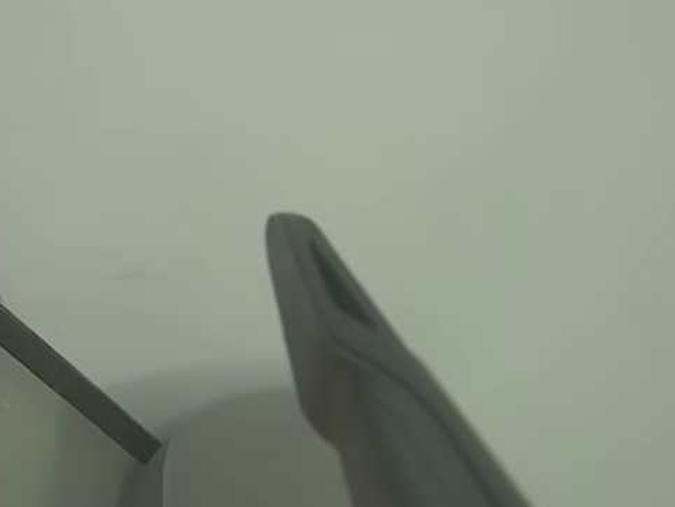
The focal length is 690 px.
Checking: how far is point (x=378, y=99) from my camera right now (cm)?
63.2 cm
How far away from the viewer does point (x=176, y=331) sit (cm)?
77.7 cm
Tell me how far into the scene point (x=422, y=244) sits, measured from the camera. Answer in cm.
73.7 cm
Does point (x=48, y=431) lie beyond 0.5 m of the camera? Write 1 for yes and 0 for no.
1
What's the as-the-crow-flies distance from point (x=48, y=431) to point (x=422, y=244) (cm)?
46.6 cm
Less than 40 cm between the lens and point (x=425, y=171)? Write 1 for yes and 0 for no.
0
